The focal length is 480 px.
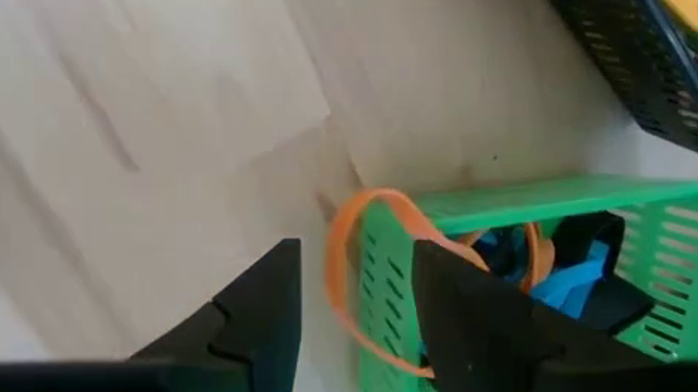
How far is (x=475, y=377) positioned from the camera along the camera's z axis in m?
0.079

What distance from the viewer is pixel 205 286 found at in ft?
0.550

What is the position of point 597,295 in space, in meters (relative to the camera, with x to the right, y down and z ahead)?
(0.106, 0.042, 0.215)

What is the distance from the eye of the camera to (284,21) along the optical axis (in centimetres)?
15.4

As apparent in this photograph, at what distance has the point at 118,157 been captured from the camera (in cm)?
14.4

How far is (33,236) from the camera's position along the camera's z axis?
0.140 meters

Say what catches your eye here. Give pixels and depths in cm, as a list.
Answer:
- green basket (679, 233): 21.2 cm

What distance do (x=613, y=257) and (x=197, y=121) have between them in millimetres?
189

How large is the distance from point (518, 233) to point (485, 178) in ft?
0.098

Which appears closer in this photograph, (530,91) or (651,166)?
(530,91)

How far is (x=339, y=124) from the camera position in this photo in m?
0.172

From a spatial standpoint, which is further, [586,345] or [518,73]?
[518,73]

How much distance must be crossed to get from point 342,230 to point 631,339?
15.9cm

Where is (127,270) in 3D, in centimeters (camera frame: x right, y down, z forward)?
(-7.2, 2.4, 15.4)

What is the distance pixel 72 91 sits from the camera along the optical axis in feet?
0.438

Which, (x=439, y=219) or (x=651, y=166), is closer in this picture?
(x=439, y=219)

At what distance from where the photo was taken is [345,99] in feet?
0.561

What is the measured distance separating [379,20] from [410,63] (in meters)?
0.020
